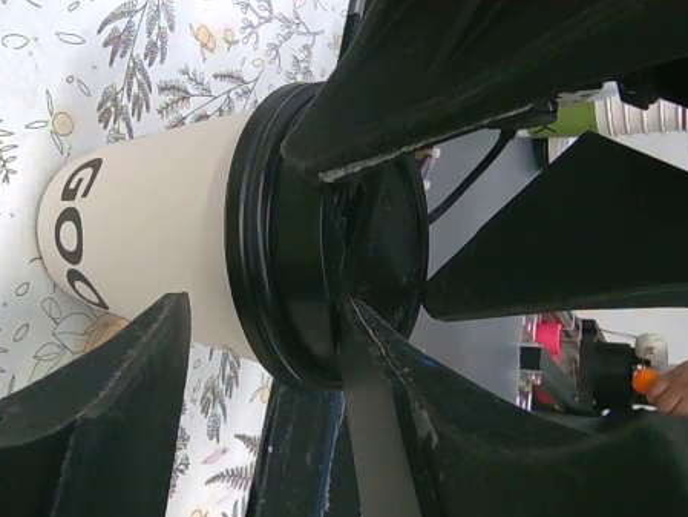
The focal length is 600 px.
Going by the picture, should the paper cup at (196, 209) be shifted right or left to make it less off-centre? Right.
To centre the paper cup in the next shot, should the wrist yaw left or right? Left.
